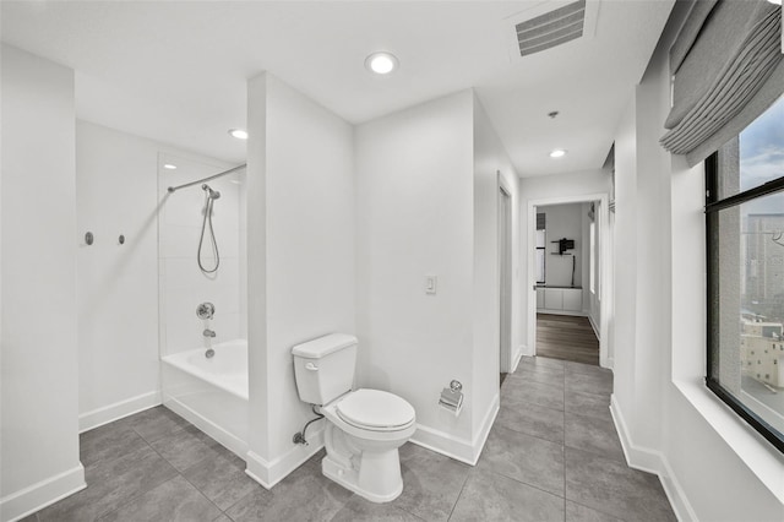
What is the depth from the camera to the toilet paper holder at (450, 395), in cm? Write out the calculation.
Edge pixels: (455, 379), (455, 414)
Actual size parallel to the image plane ~ 22.0 cm
Size in the image = 414 - 379 = 35 px
Focal length ~ 300 px
Distance from the camera = focal length * actual size / size in the image = 300 * 22.0 / 35 = 188.6 cm
